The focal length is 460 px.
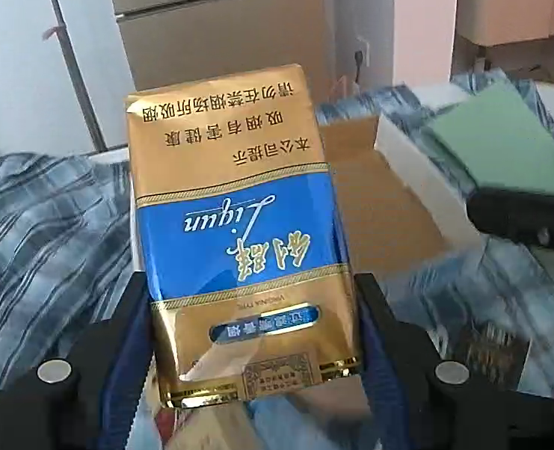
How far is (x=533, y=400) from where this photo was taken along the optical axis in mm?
73

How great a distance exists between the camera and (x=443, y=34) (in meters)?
1.322

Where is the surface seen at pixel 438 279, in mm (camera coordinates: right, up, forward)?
(116, -42, 317)

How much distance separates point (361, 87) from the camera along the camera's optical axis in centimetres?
161.2

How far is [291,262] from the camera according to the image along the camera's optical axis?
110mm

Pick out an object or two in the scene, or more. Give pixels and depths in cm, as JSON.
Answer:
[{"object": "gold-and-blue soft pack", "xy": [243, 244], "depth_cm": 11.0}]

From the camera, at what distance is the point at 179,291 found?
107 millimetres

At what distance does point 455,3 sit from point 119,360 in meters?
1.504

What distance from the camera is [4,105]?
146.8 centimetres

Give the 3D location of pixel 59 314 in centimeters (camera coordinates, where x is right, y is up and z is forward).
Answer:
(-15.6, -6.9, 30.4)

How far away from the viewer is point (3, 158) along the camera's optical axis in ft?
1.396

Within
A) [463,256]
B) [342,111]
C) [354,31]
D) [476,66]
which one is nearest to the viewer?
[463,256]

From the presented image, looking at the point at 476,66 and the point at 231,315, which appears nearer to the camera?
the point at 231,315

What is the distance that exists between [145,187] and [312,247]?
0.145 feet

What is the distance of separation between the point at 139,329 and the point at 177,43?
106.7 cm

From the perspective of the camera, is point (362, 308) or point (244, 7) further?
point (244, 7)

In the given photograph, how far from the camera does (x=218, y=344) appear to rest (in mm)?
105

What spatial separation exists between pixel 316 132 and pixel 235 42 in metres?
1.054
